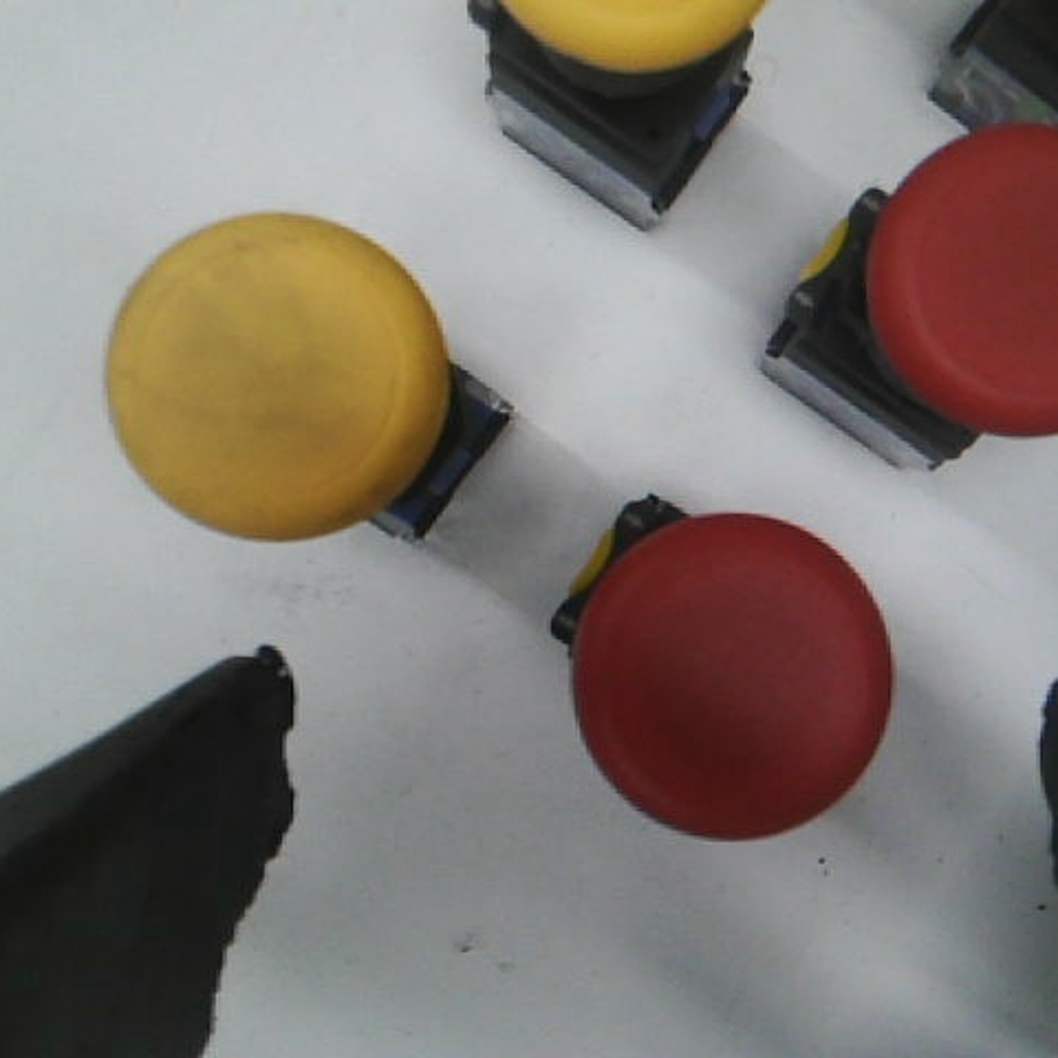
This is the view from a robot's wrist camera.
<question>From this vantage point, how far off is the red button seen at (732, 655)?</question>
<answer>12.6 cm</answer>
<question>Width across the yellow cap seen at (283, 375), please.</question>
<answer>3.7 cm</answer>
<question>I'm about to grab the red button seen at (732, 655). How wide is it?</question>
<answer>3.8 cm</answer>
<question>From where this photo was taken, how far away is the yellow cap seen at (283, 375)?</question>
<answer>12.3 cm</answer>
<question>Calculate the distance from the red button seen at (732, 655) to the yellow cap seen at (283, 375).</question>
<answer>6.1 cm</answer>
